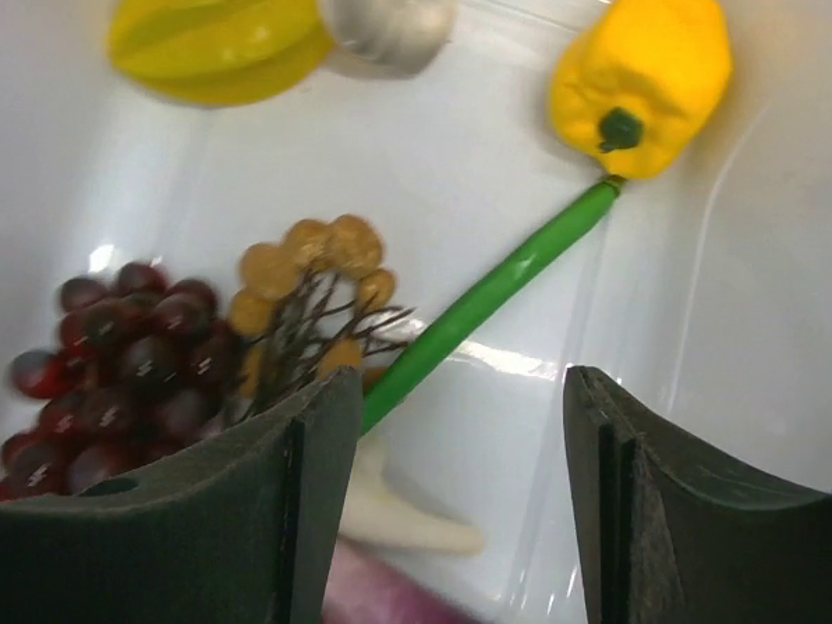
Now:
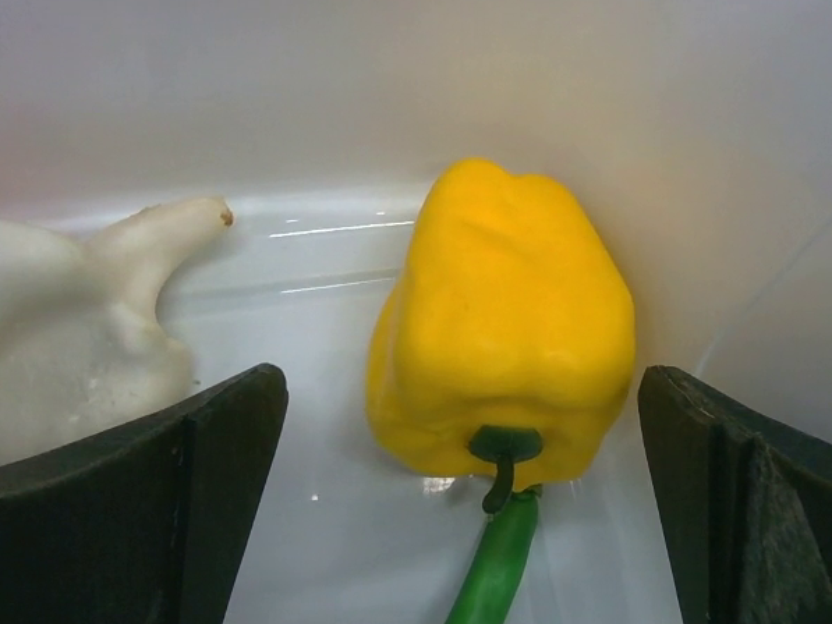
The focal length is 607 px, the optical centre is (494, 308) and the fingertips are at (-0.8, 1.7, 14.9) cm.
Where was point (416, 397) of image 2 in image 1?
[593, 60]
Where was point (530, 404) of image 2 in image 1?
[650, 97]
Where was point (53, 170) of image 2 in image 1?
out of view
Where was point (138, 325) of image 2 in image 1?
out of view
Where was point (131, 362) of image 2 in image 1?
[432, 0]
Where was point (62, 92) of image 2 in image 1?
out of view
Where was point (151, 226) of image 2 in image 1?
out of view
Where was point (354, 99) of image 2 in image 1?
out of view
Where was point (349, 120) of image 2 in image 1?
out of view
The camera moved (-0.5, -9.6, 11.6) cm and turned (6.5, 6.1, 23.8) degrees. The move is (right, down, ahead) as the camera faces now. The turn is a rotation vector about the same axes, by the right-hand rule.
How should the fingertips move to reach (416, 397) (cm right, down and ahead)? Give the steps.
In image 1: (593, 60)
Lens distortion: small
Corrected for the turn = (593, 60) rotated by (-6.5, -6.1, -23.8) degrees = (437, 131)
Shift in y = 131 - 397 = -266 px
Pixels from centre = 131 - 308 = -177 px
Depth = (focal length * move down - pixels from centre * move ahead) / shift = (607 * (-9.6) - (-177) * 11.6) / (-266) = (-5827.2 - (-2053.2)) / (-266) = -3774 / (-266) = 14.2 cm
Right of the camera = (x - centre x) * depth / focal length = (416 - 494) * 14.2 / 607 = -1.8 cm
Down from the camera = (y - centre y) * depth / focal length = (397 - 308) * 14.2 / 607 = 2.1 cm
Offset = (right, down, depth) - fingertips = (-1.8, 2.1, 14.2) - (-0.8, 1.7, 14.9) = (-1.0, 0.4, -0.7) cm
Is that point where the fingertips would close? yes
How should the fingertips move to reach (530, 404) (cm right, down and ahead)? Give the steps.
In image 1: (650, 97)
Lens distortion: small
Corrected for the turn = (650, 97) rotated by (-6.5, -6.1, -23.8) degrees = (501, 143)
Shift in y = 143 - 404 = -261 px
Pixels from centre = 143 - 308 = -165 px
Depth = (focal length * move down - pixels from centre * move ahead) / shift = (607 * (-9.6) - (-165) * 11.6) / (-261) = (-5827.2 - (-1914)) / (-261) = -3913.2 / (-261) = 15.0 cm
Right of the camera = (x - centre x) * depth / focal length = (530 - 494) * 15.0 / 607 = 0.9 cm
Down from the camera = (y - centre y) * depth / focal length = (404 - 308) * 15.0 / 607 = 2.4 cm
Offset = (right, down, depth) - fingertips = (0.9, 2.4, 15.0) - (-0.8, 1.7, 14.9) = (1.7, 0.7, 0.1) cm
Is that point where the fingertips would close? yes
